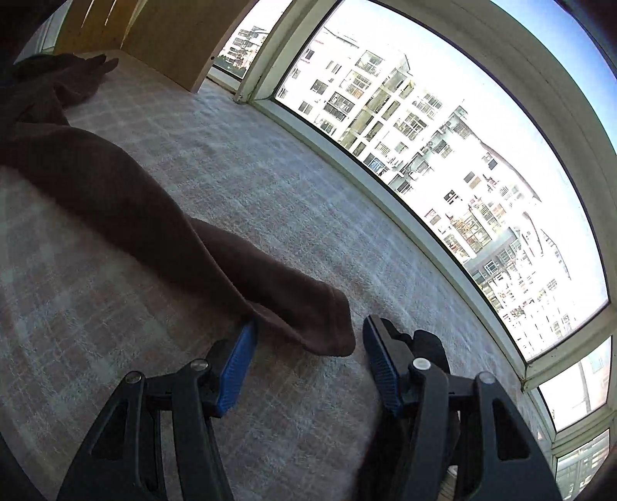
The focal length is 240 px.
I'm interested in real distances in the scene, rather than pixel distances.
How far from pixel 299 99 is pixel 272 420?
479 millimetres

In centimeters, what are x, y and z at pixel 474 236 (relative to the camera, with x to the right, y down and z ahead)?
(28.4, -2.8, 33.6)

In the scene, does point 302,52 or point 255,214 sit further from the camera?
point 302,52

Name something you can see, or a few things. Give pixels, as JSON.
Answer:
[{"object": "wide bay window", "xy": [444, 154]}]

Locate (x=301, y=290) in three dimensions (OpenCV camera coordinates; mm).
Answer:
(-5, 23, 147)

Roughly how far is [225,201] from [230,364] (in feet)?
0.533

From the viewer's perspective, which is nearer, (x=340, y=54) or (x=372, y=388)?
(x=372, y=388)

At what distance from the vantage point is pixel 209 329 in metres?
0.131

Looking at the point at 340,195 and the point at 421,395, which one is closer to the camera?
the point at 421,395

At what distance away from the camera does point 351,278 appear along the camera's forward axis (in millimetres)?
235

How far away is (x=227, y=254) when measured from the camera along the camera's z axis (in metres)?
0.135

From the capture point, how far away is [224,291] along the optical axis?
13.1 cm

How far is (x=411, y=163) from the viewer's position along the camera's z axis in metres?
0.349

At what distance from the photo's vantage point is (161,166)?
184mm

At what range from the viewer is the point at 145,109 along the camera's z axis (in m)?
0.222

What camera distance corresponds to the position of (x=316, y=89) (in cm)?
36.2

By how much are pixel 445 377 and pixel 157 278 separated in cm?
16.0

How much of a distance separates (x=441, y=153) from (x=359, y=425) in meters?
0.381
